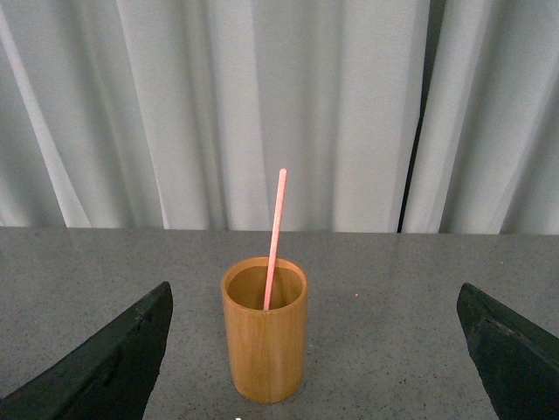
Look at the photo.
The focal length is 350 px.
Forward gap along the approach axis between gripper tips and the holder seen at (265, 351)?
Around 0.135 metres.

What's the left-right separation from the fingertips to the holder?
Left: 0.022 metres.

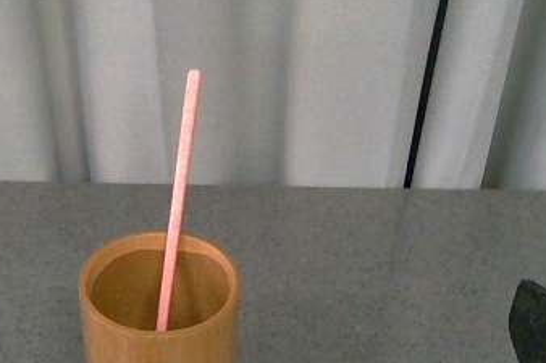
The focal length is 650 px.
Forward gap along the approach axis between gripper tips and the chopstick?
Around 0.216 metres.

What's the left-right separation from the fingertips to the chopstick?
Left: 0.012 metres.

